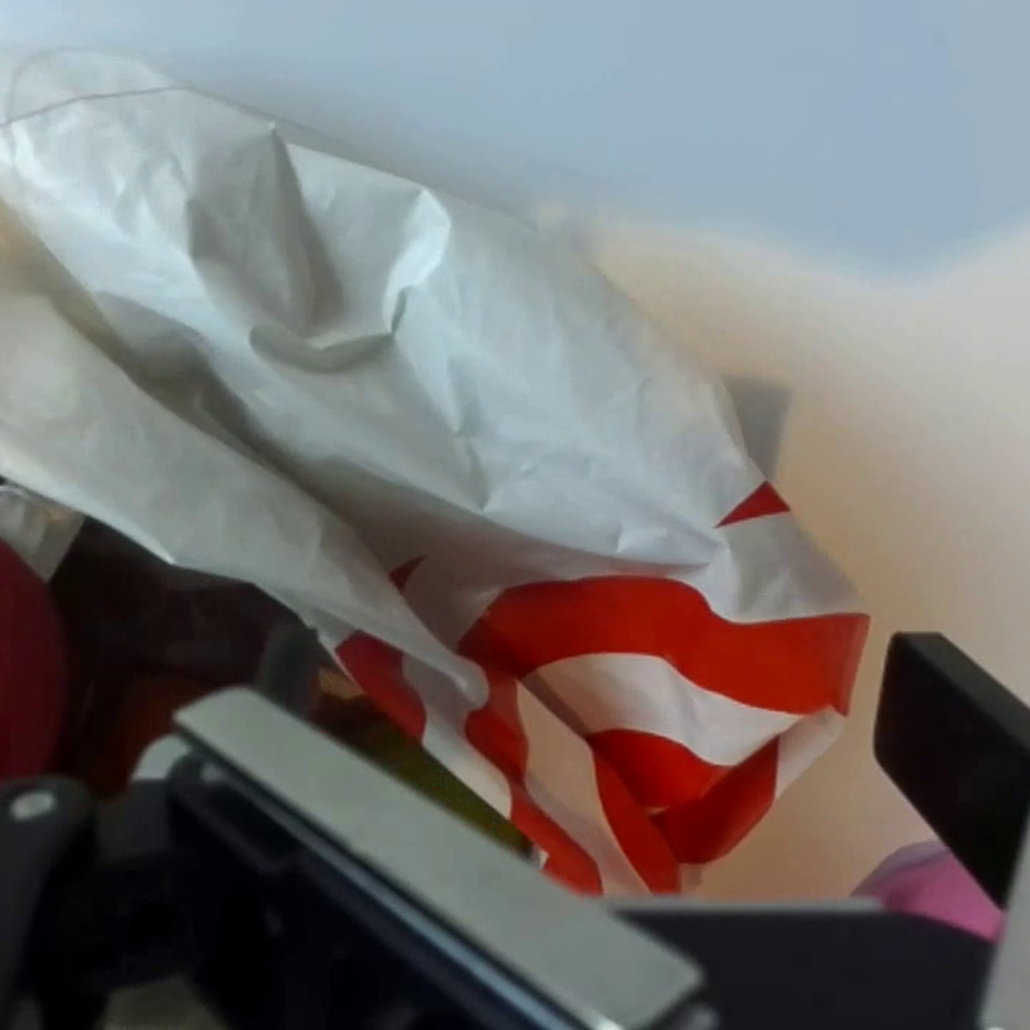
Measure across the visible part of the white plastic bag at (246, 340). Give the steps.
Physical size ≈ 8.7 cm
Edges: (120, 531), (362, 168)
Size in the image = √((362 − 120)² + (531 − 168)²) = 436 px
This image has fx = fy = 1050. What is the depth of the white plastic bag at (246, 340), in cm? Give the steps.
Distance from the camera = focal length × physical size ÷ size in the image = 1050 × 8.7 ÷ 436 = 21.0 cm
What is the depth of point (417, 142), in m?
0.242
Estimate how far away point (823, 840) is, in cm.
33.5
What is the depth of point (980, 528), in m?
0.280
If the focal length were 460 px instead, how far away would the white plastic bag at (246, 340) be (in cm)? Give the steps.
Distance from the camera = focal length × physical size ÷ size in the image = 460 × 8.7 ÷ 436 = 9.2 cm
